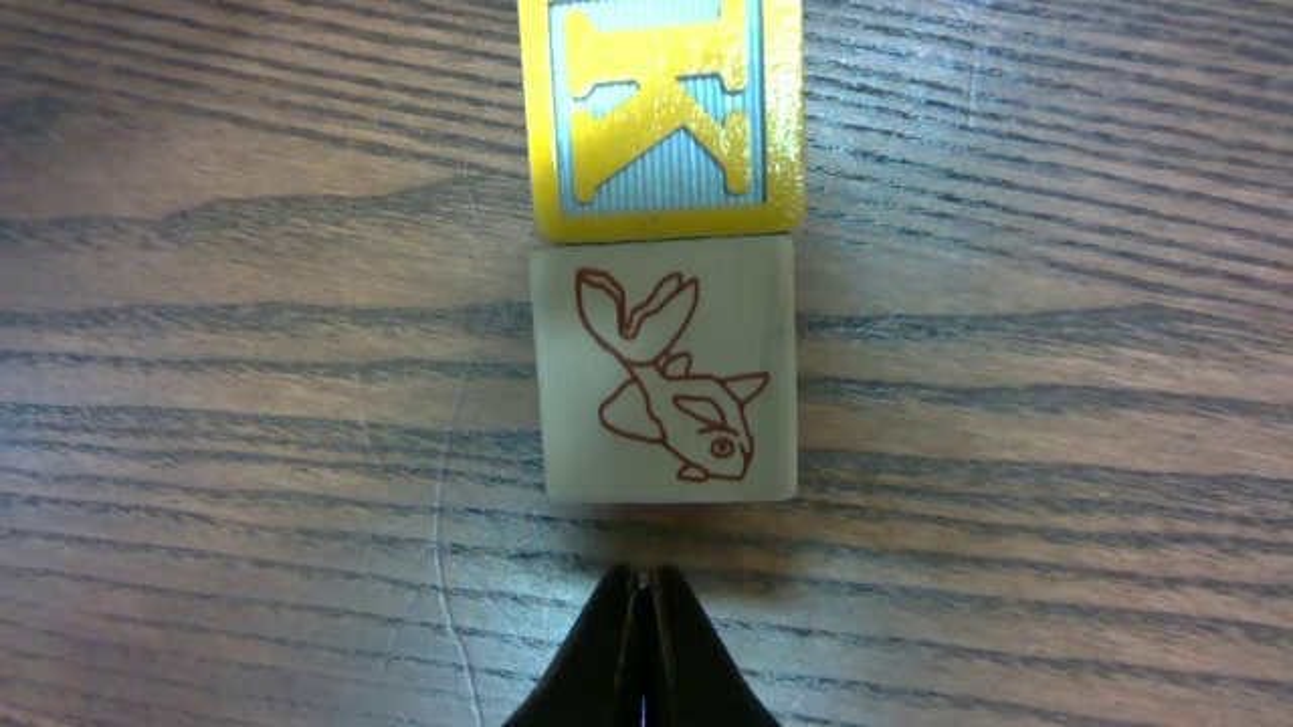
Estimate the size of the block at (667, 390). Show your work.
Actual span ≈ 3.0 cm
Opposite edges: (661, 242), (672, 502)
Span in pixels = √((672 - 661)² + (502 - 242)²) = 260 px
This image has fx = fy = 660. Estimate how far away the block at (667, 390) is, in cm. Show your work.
Depth = focal length × actual span / span in pixels = 660 × 3.0 / 260 = 7.6 cm
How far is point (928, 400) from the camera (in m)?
0.102
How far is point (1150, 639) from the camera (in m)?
0.103
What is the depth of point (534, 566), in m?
0.113
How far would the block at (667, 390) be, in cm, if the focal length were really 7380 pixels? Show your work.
Depth = focal length × actual span / span in pixels = 7380 × 3.0 / 260 = 85.2 cm
